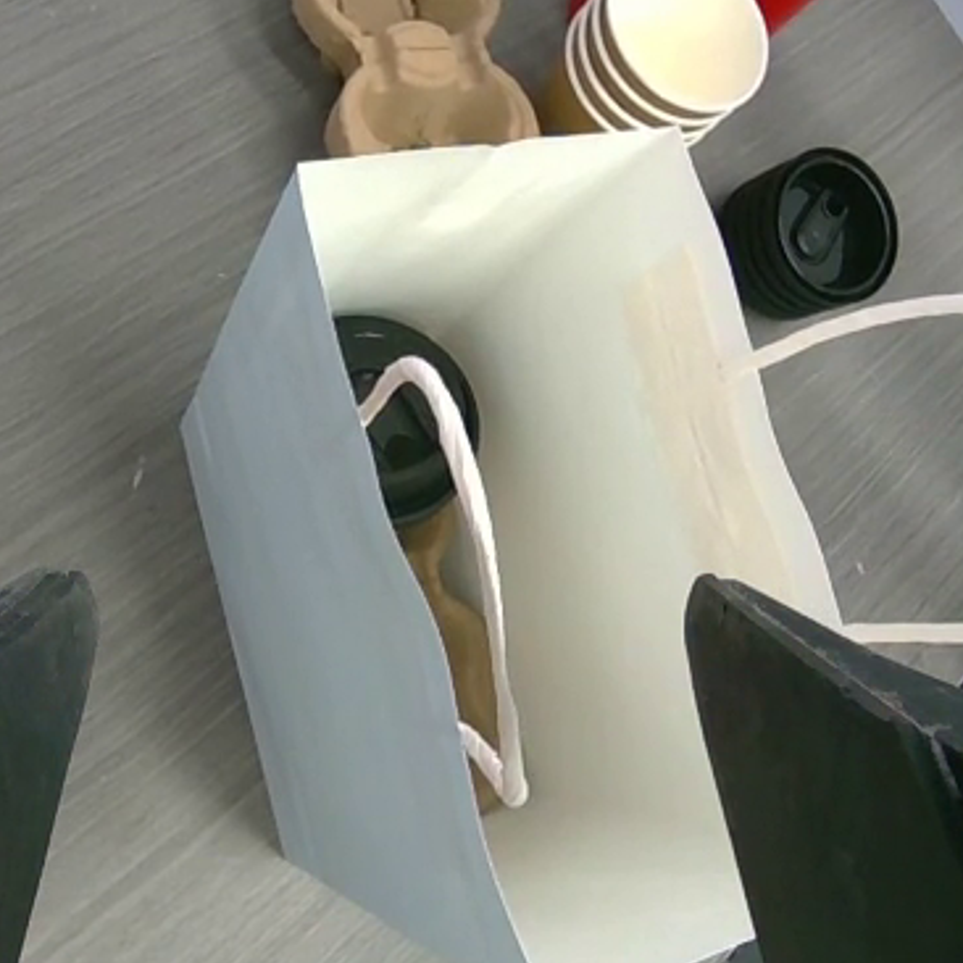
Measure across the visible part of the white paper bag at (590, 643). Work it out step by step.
Actual span ≈ 19.1 cm
Edge pixels: (445, 955), (742, 319)
Apparent span = √((742 - 445)² + (955 - 319)²) = 702 px
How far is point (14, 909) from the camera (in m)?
0.120
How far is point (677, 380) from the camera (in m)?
0.309
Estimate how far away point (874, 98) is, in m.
0.705
